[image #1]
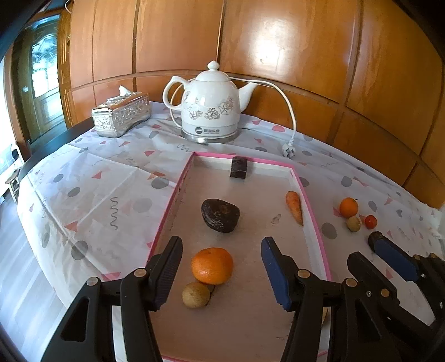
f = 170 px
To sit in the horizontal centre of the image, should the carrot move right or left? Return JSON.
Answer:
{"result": "left"}
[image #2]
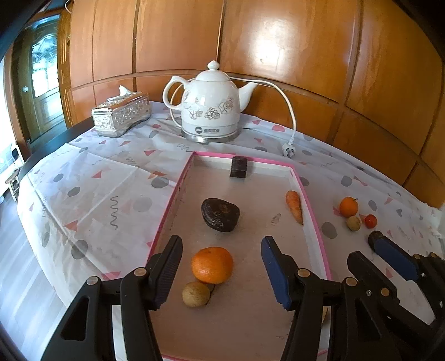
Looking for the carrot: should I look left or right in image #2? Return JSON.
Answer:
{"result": "right"}
